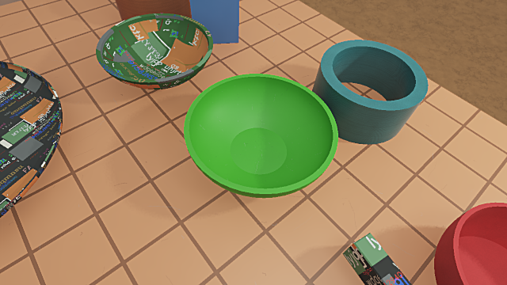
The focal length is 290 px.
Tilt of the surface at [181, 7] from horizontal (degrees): 90
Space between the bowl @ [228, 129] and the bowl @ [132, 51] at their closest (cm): 2.6
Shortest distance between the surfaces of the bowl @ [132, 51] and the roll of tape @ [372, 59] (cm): 10.6
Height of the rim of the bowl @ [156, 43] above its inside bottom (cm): 3.3
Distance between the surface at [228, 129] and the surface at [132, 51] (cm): 14.6
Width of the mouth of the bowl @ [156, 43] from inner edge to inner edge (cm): 10.4
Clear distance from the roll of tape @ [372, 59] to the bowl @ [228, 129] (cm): 0.9
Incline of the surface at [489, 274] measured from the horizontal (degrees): 0
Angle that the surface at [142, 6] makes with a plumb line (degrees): 0
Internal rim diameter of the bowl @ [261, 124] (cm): 11.6
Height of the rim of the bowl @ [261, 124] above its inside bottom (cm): 3.6
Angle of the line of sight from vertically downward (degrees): 36
